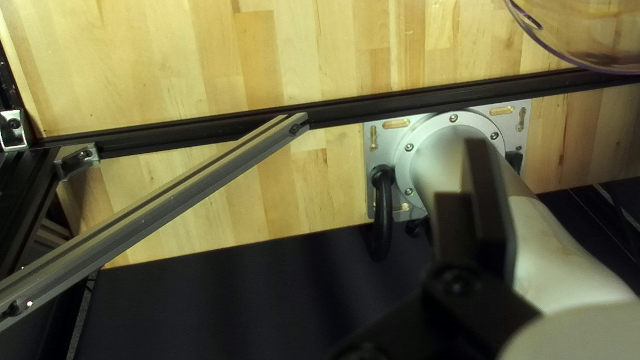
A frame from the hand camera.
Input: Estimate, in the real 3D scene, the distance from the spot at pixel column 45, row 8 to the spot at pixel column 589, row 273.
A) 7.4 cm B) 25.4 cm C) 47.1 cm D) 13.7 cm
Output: C)
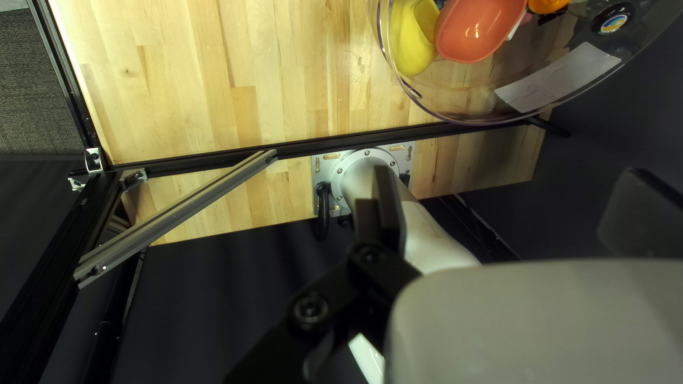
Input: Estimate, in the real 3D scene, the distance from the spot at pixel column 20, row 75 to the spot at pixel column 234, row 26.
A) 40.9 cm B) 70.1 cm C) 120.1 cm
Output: C)
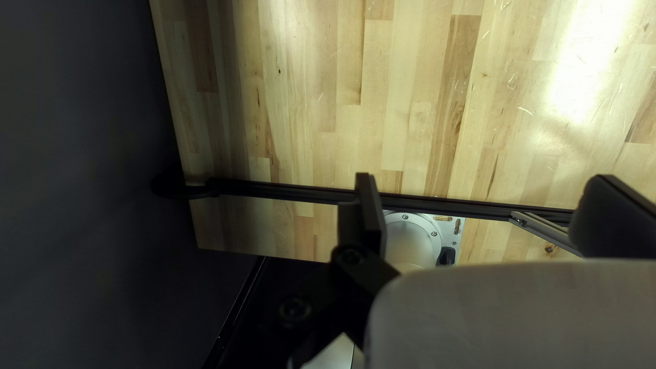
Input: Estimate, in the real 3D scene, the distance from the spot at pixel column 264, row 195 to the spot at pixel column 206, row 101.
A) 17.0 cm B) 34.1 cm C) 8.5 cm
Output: A)
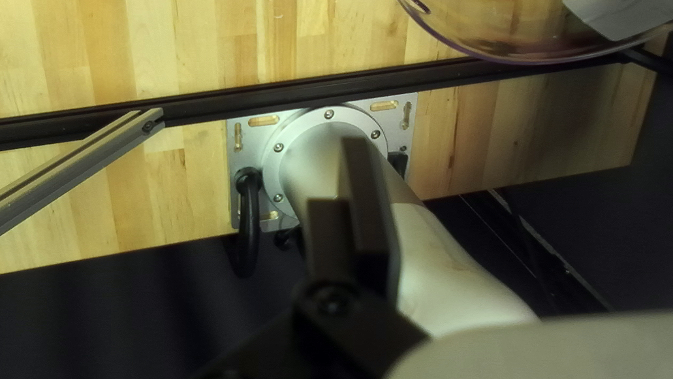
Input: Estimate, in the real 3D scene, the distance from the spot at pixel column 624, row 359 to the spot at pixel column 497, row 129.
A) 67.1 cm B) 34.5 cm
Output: A)
